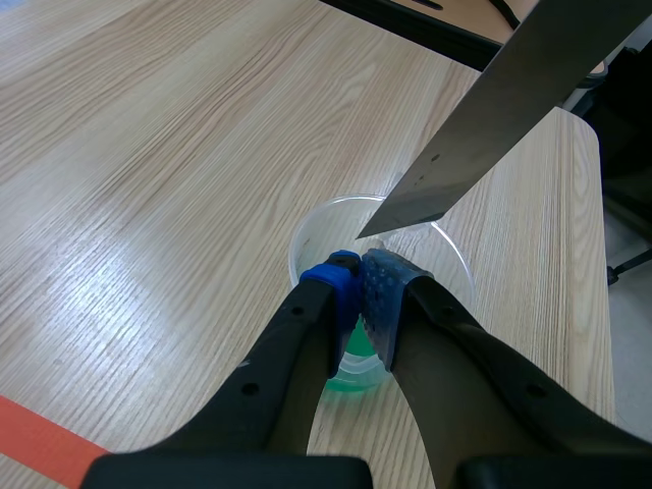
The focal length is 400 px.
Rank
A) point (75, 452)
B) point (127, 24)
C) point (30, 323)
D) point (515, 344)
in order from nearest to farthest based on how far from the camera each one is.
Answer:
point (75, 452)
point (30, 323)
point (515, 344)
point (127, 24)

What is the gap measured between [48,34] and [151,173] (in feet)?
0.655

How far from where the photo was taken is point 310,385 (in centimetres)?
8.8

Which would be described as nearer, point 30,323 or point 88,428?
point 88,428

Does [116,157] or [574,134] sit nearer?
[116,157]

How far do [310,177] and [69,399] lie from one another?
0.226 metres

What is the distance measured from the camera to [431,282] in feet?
0.332

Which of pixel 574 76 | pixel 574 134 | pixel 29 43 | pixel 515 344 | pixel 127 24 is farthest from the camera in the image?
pixel 574 134

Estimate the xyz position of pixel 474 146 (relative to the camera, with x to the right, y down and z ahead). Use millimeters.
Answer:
(47, -35, 129)

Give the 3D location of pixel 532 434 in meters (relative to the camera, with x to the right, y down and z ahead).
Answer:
(0.031, 0.028, 0.060)

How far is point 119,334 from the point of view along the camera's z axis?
0.235m

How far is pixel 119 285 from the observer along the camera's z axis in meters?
0.251

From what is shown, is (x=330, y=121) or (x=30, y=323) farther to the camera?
(x=330, y=121)

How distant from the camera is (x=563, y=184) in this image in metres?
0.407

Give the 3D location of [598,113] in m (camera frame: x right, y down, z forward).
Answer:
(0.947, -0.489, 1.391)

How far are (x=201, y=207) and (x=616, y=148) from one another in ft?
5.062

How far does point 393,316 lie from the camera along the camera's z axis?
106 millimetres

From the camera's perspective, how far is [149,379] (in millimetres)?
225

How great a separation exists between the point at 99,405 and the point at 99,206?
0.139 meters

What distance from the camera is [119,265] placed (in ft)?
0.849

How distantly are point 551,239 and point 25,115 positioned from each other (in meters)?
0.450

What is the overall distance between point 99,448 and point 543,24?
25.2 centimetres

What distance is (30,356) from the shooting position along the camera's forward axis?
219 millimetres
